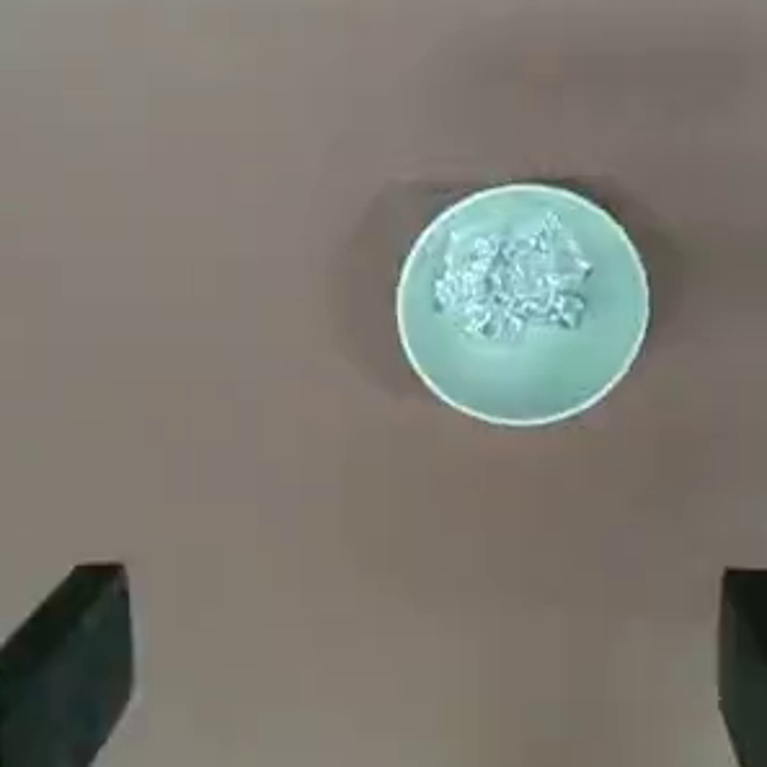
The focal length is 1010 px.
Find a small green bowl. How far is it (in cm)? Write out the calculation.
Pixel: (541, 380)
Edges: (434, 393), (611, 216)
Apparent size = sqrt((611 - 434)**2 + (393 - 216)**2) = 250 px
True size ~ 12.4 cm
Depth = focal length * true size / apparent size = 1010 * 12.4 / 250 = 50.1 cm
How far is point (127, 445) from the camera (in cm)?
54.6
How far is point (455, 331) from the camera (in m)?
0.507
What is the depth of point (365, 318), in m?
0.533
